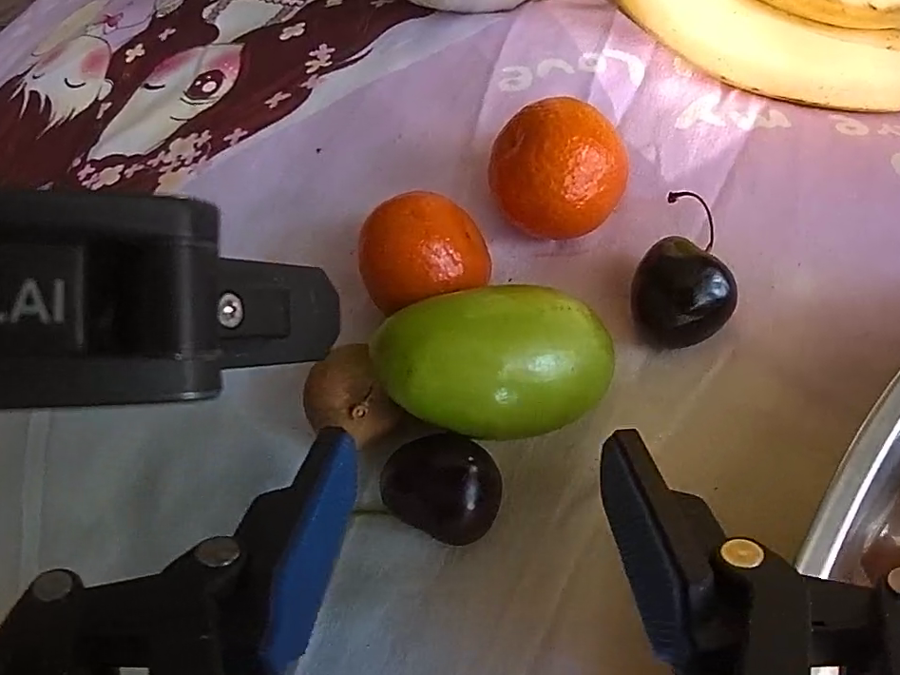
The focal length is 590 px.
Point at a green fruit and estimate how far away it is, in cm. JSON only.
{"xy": [496, 360], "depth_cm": 12.1}
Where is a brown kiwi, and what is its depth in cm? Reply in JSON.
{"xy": [343, 395], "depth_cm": 13.3}
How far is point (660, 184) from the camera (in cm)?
17.4
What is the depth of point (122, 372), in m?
0.046
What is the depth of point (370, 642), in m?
0.117
